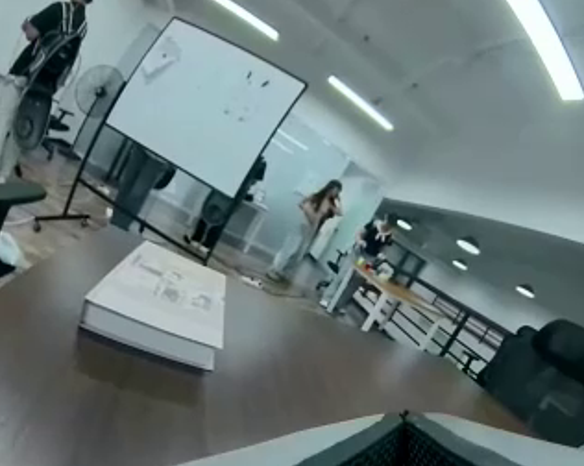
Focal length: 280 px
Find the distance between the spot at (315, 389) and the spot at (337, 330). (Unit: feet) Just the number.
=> 1.1
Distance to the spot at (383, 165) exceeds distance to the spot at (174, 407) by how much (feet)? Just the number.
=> 16.4
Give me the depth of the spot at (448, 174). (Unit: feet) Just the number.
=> 12.8
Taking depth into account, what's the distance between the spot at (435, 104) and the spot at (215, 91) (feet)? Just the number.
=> 11.7
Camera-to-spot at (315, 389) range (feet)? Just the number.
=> 1.3
